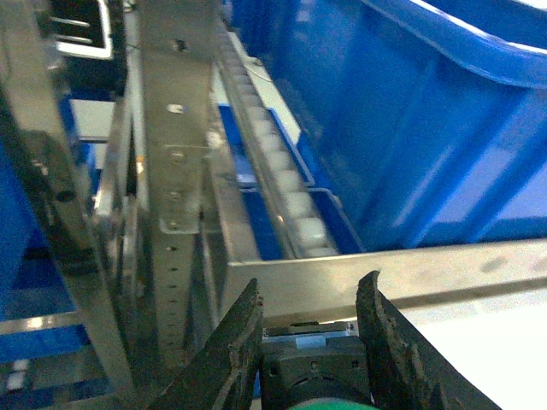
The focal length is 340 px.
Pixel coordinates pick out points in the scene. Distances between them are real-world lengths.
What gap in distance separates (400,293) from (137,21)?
0.919 ft

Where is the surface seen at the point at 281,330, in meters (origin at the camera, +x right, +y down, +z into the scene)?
(0.001, 0.032, 0.092)

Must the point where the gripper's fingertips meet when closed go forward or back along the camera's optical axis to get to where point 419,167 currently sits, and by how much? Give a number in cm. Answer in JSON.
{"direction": "forward", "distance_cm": 12.2}

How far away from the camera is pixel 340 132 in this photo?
31.9cm

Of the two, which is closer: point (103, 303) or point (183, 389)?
point (183, 389)

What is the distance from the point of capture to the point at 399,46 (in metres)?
0.23

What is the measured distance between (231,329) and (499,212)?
0.25m

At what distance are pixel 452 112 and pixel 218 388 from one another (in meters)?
0.20

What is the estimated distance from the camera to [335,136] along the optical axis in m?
0.33

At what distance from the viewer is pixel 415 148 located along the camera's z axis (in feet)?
0.73

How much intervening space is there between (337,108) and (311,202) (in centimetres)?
9.3

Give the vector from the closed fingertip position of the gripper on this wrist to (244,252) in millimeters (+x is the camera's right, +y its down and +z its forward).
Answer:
(-32, 5, 130)

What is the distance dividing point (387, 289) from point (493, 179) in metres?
0.12

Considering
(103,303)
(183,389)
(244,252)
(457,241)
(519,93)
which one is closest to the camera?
(183,389)

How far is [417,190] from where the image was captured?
22.8 centimetres

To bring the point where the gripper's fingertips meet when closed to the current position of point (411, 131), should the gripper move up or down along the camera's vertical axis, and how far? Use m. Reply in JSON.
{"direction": "up", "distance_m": 0.076}

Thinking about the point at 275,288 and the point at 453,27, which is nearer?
the point at 453,27

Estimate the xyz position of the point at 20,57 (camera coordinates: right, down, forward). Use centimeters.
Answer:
(-14.4, -8.6, 19.0)

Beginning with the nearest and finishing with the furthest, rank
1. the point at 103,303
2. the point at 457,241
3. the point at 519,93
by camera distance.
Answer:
the point at 519,93 → the point at 457,241 → the point at 103,303

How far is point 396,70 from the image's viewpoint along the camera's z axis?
0.23 meters

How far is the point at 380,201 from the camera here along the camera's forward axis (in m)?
0.26

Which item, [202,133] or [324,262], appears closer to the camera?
[324,262]

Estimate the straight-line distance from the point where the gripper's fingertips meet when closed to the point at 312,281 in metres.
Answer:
0.15

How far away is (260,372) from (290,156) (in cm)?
31.9

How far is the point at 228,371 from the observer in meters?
0.07

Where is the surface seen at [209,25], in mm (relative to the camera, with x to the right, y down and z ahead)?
(-44, -120, 219)

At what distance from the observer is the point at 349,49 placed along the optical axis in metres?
0.29
